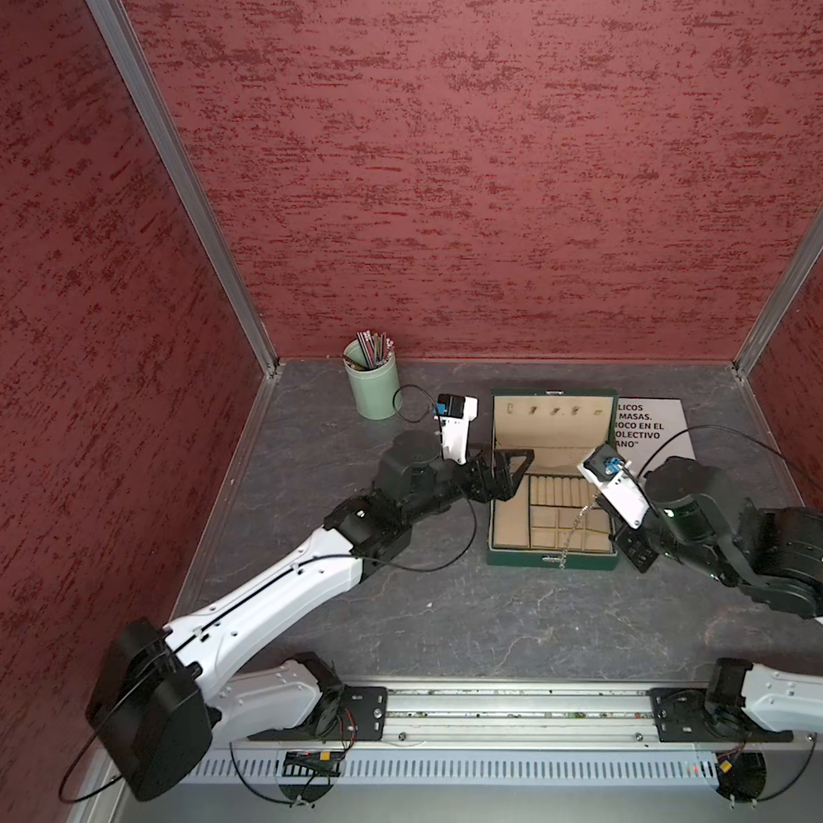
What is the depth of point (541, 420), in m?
0.930
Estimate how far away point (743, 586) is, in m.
0.426
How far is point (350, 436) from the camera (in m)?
1.093
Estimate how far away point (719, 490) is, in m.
0.417
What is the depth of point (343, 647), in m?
0.817
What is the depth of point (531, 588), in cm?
88.4
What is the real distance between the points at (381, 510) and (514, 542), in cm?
35.6
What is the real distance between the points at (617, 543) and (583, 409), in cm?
42.2
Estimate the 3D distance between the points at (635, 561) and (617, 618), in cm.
35.8
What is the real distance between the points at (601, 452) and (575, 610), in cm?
45.2
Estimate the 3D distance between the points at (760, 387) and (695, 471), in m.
0.913
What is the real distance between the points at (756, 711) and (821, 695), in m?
0.086
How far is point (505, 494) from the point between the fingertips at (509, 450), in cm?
10.5
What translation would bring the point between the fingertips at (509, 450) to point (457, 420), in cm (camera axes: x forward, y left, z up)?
-8.0, 7.2, 4.8
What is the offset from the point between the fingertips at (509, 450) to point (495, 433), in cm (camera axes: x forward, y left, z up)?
19.4, 1.7, 1.7
